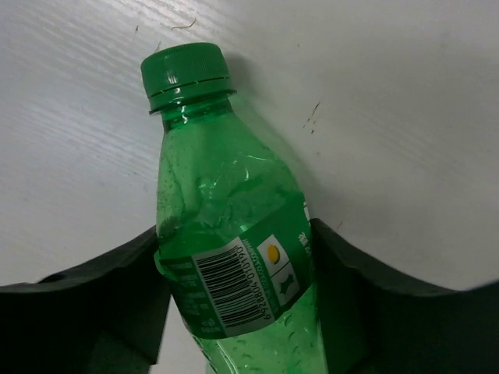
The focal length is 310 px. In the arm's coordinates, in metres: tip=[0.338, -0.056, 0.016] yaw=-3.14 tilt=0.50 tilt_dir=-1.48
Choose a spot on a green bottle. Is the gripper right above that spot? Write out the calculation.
Green bottle: at (232, 255)
Going straight down, the gripper lands at: (244, 224)
Gap right in the image ~ 0.002 m
Gap up in the image ~ 0.019 m (as if seen from straight overhead; perspective puts the point's pixel below the landing spot)
Image right, in the arm's axes = (cos(yaw), sin(yaw)) = (cos(-3.14), sin(-3.14)) = (-1.000, -0.002)
Image up, in the arm's axes = (-sin(yaw), cos(yaw)) = (0.002, -1.000)
Move = gap right * image right + gap up * image up = 0.002 * (-1.000, -0.002) + 0.019 * (0.002, -1.000) = (-0.002, -0.019) m
Target = tip + move = (0.338, -0.056) + (-0.002, -0.019) = (0.336, -0.075) m
Length of the move = sqrt((-0.002)**2 + (-0.019)**2) = 0.019 m
Lined up (within 0.02 m)? 0.019 < 0.02, so yes
